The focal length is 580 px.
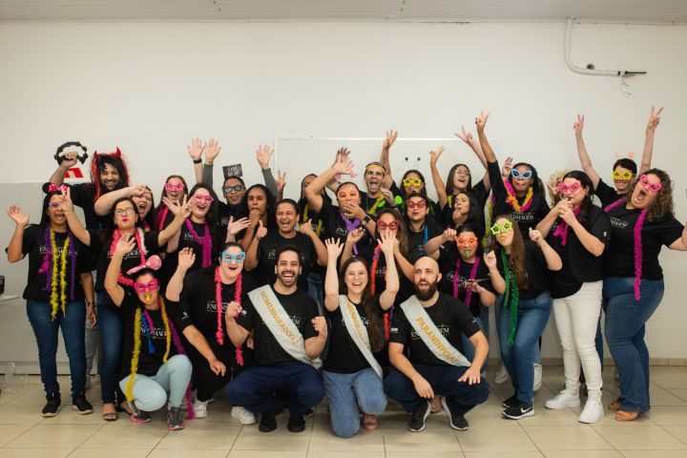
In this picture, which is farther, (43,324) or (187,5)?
(187,5)

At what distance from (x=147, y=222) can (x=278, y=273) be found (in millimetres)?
1089

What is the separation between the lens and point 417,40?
5.03 meters

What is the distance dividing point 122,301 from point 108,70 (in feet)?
7.75

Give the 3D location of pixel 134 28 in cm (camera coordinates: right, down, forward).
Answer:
(-179, -172, 500)

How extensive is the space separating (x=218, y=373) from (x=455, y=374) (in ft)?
4.75

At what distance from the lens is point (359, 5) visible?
185 inches

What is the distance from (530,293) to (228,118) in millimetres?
2855

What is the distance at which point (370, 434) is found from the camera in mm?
3471

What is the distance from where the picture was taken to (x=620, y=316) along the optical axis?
12.0 feet

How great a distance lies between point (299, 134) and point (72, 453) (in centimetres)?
294

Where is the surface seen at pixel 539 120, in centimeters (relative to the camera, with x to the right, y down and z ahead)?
(169, -93, 502)

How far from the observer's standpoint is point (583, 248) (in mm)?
3697

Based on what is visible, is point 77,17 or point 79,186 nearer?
point 79,186

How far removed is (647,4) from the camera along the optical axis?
4.68 m

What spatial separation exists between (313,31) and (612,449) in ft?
12.6

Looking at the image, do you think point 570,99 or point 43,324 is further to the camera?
point 570,99

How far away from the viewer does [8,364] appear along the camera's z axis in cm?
464

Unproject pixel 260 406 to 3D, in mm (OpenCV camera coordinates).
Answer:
(-499, 1077, 3533)

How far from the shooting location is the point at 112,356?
12.1ft

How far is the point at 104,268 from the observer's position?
368cm
